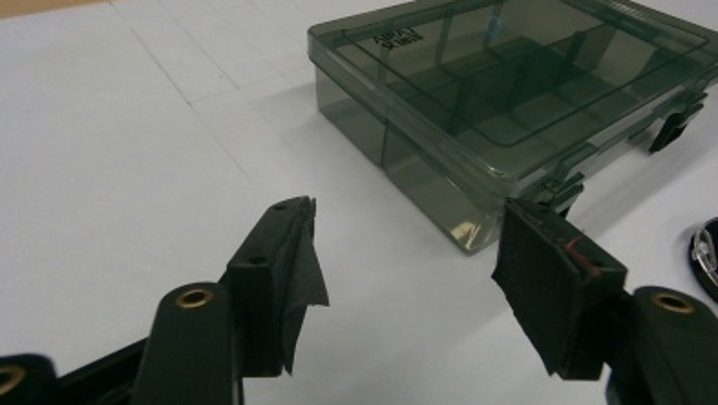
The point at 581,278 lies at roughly 6.9 cm from the camera.
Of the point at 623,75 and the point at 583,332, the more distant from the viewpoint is the point at 623,75.
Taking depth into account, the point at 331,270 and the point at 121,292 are 8.0 cm apart.
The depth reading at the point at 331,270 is 16.3 cm.
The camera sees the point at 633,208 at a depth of 19.7 cm.
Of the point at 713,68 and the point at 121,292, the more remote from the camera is the point at 713,68.
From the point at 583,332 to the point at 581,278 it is 1.1 cm.
